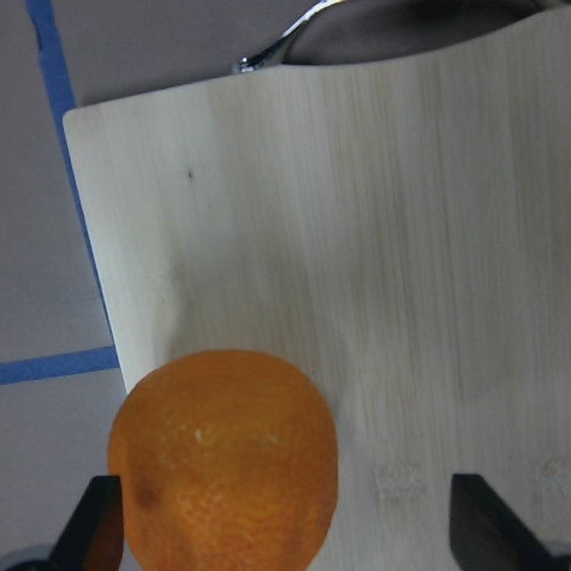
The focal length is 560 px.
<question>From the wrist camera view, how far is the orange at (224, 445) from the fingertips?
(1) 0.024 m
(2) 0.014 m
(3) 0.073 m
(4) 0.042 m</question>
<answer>1</answer>
